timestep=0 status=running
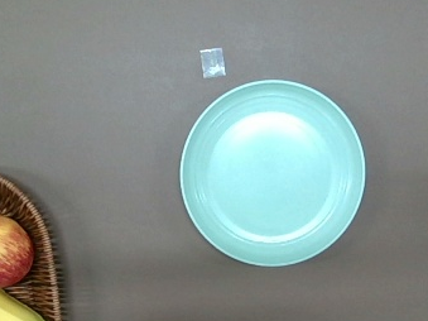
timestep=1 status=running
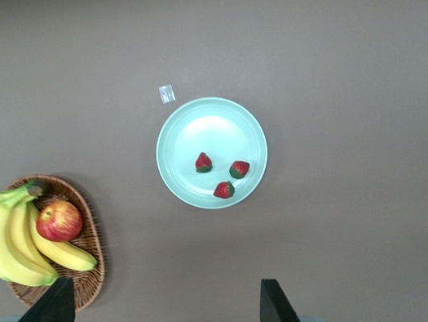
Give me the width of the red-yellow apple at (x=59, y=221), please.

About 73 mm.

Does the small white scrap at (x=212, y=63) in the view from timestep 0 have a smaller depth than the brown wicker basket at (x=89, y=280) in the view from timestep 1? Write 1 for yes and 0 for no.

1

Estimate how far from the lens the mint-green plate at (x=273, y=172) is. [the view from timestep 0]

About 541 mm.

